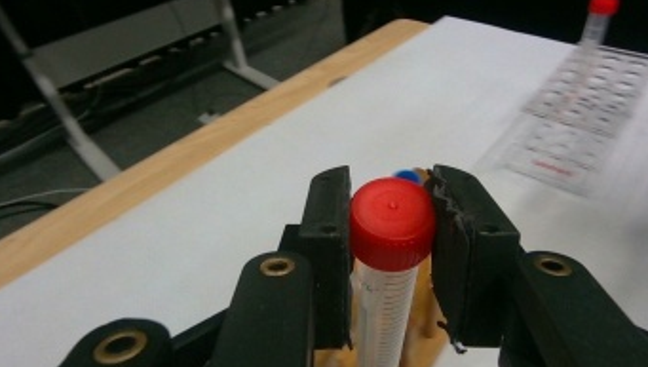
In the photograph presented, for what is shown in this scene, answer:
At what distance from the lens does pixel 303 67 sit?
195.4 centimetres

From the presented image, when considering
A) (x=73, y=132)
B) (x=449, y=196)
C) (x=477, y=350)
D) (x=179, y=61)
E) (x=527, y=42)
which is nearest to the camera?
(x=449, y=196)

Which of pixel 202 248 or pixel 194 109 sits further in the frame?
pixel 194 109

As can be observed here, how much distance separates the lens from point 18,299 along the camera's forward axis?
36.1 centimetres

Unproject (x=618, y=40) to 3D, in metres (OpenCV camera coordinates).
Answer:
(0.668, -0.324, 0.889)

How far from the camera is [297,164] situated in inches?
17.74

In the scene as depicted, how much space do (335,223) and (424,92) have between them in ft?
1.587

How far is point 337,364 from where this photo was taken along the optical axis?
0.261 m

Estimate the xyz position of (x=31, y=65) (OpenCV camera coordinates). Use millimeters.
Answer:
(-954, -385, 1413)

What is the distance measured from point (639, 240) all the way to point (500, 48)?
368 mm

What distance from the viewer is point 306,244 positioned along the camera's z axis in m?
0.077

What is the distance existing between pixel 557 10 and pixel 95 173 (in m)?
1.518

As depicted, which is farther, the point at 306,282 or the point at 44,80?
the point at 44,80

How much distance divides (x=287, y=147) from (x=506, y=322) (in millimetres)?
413

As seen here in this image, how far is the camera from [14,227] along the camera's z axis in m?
1.384

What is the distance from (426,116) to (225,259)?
28.3cm

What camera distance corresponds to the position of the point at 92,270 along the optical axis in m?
0.375

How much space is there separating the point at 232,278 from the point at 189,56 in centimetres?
209.0

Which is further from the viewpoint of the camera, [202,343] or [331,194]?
[331,194]

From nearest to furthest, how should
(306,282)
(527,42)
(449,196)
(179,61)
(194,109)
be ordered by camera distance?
(306,282) < (449,196) < (527,42) < (194,109) < (179,61)

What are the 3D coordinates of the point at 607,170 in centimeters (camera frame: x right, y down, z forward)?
(28.0, -1.3, 38.8)

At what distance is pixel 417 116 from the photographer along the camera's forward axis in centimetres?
49.1

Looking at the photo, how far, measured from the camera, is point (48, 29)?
1649 millimetres
